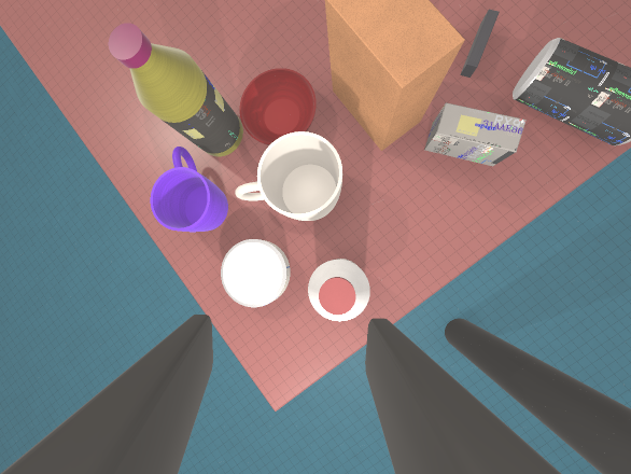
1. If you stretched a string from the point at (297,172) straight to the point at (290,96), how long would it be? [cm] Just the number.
10.3
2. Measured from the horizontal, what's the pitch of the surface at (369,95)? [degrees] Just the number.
90
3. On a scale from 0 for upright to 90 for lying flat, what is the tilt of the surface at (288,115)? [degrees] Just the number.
90
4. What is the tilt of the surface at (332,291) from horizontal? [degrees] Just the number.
0
